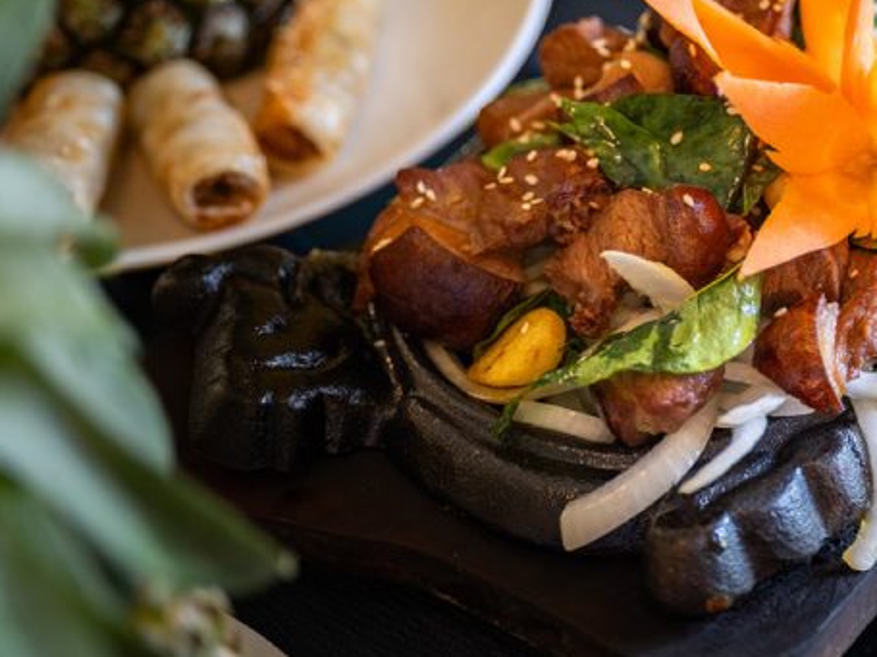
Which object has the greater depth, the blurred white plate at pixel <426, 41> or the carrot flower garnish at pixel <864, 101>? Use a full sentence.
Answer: Of the blurred white plate at pixel <426, 41> and the carrot flower garnish at pixel <864, 101>, the more remote from the camera is the blurred white plate.
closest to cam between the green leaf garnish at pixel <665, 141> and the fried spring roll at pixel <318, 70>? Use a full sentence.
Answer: Between the fried spring roll at pixel <318, 70> and the green leaf garnish at pixel <665, 141>, the nearer to the camera turns out to be the green leaf garnish.
